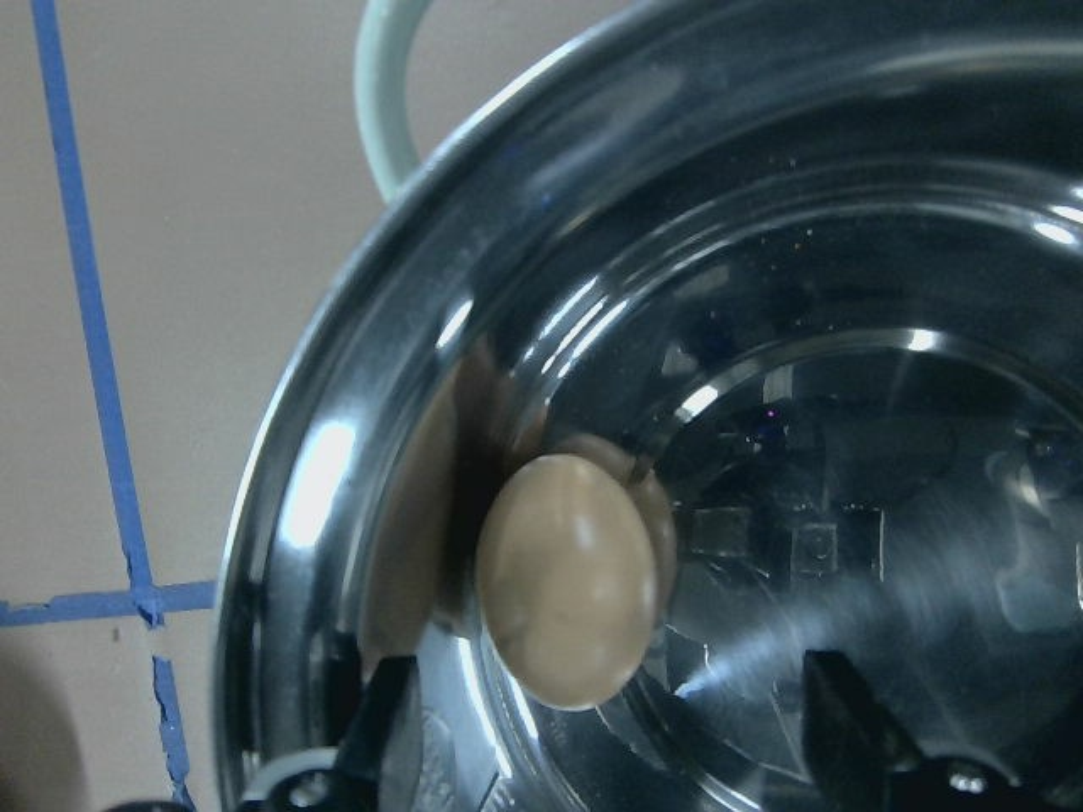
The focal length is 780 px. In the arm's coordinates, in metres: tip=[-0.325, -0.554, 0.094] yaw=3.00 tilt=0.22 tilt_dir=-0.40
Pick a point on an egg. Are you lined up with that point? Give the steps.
Egg: at (566, 576)
Where the gripper would land: (619, 651)
Error right in the image ≈ -0.012 m
Error up in the image ≈ 0.019 m
Image right, in the arm's axes = (cos(yaw), sin(yaw)) = (cos(3.00), sin(3.00)) = (-0.990, 0.141)
Image up, in the arm's axes = (-sin(yaw), cos(yaw)) = (-0.141, -0.990)
Move = error right * image right + error up * image up = -0.012 * (-0.990, 0.141) + 0.019 * (-0.141, -0.990) = (0.009, -0.021) m
Target = tip + move = (-0.325, -0.554) + (0.009, -0.021) = (-0.316, -0.575) m
Length of the move = sqrt(0.009^2 + (-0.021)^2) = 0.023 m
Lined up (within 0.02 m)? 0.023 >= 0.02, so no
